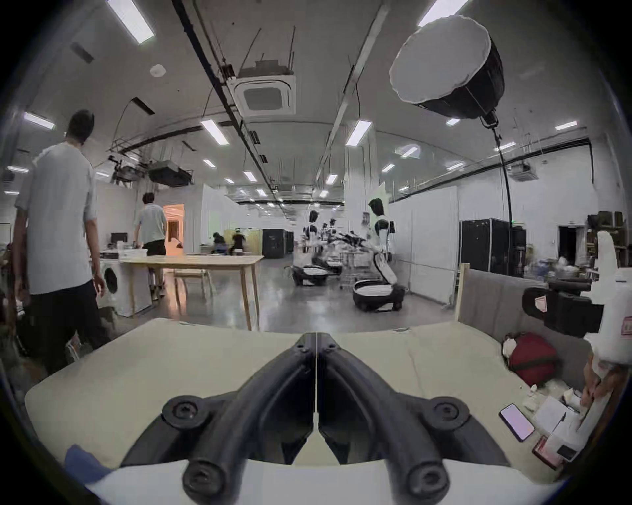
The distance of the pale green bed sheet at (171, 369) from the spot at (214, 243) is about 624 centimetres.
distance from the spot at (294, 295) to the spot at (226, 210) is roughly 623 centimetres
A straight line from the spot at (352, 258) to the spot at (451, 233) would be 240 centimetres long.
Of the pale green bed sheet at (171, 369) and the spot at (226, 210), the lower depth value goes to the pale green bed sheet at (171, 369).
